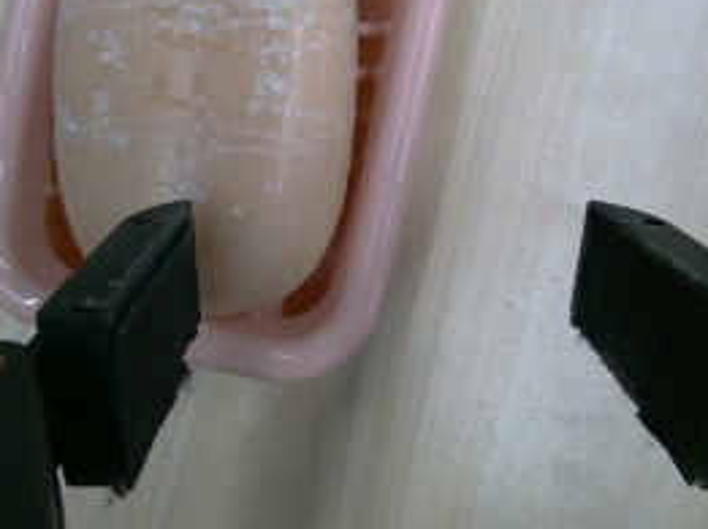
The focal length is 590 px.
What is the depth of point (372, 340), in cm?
14.8
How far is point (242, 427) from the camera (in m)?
0.149
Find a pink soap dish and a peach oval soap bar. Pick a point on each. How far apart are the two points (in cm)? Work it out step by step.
Pink soap dish: pixel (286, 343), depth ≈ 11.6 cm
Peach oval soap bar: pixel (207, 61), depth ≈ 10.3 cm
Offset in the image plane ≈ 5.4 cm
Depth offset = 11.6 - 10.3 = 1.3 cm
Total distance = sqrt(offset in the image plane^2 + depth offset^2) = sqrt(5.4^2 + 1.3^2) = 5.6 cm
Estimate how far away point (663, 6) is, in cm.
14.2
